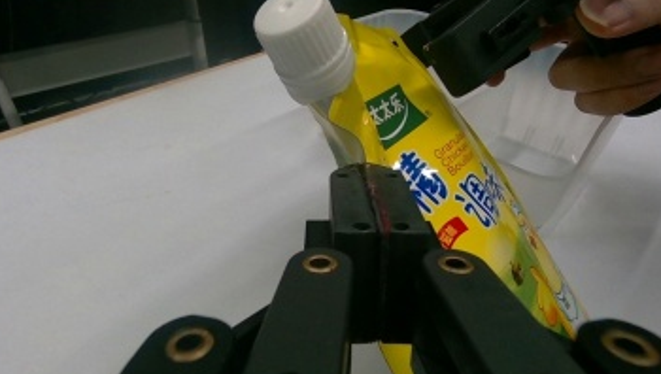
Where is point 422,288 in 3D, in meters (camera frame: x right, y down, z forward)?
(0.016, 0.018, 0.073)

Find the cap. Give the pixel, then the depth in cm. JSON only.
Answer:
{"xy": [303, 40], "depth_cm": 11.8}

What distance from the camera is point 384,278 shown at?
0.082 metres

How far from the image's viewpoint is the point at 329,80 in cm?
13.4

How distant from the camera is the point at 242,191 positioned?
1.048ft

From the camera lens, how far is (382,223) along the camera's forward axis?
0.278 feet

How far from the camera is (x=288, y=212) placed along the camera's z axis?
0.300m

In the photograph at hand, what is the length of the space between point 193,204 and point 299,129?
0.137 meters

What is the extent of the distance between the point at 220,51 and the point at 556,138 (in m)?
1.796

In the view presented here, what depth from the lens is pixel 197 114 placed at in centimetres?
42.2

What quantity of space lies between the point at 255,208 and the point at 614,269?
0.242m

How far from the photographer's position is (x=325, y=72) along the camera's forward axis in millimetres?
130

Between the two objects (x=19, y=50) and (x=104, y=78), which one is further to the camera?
(x=104, y=78)

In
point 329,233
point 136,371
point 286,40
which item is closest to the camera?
point 136,371

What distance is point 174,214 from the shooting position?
29.6 cm

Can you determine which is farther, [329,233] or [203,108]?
[203,108]

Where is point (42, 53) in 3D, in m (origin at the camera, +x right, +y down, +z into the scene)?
(-1.044, -0.483, 1.443)

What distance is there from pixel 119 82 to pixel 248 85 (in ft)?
4.750
